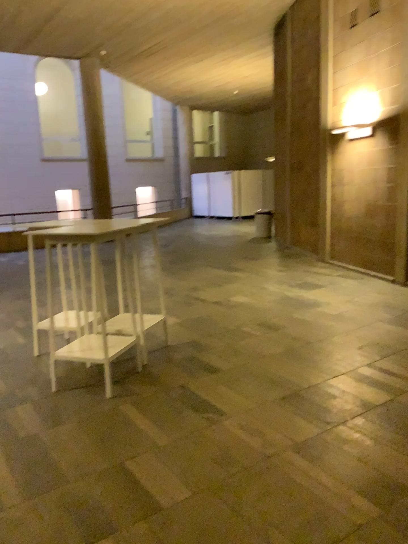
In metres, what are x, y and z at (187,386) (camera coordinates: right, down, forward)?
(-0.12, 0.88, 3.30)

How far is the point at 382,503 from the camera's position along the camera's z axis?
80.4 inches

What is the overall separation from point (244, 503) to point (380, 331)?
2.73 m

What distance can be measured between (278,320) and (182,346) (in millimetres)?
1156

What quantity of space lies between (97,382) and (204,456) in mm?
1301

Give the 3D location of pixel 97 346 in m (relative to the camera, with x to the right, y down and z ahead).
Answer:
(-0.80, 0.61, 3.43)

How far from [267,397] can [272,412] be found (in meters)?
0.21

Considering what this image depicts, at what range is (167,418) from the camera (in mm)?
2855

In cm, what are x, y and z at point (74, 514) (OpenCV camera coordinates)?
(-58, 112, 204)

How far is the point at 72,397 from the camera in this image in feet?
10.5

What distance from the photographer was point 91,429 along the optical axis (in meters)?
2.76

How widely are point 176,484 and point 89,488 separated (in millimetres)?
428

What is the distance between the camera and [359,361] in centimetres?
363

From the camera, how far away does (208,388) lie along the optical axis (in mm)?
3252

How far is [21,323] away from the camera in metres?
4.90

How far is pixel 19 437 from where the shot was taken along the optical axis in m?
2.71

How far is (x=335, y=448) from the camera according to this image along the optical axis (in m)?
2.46
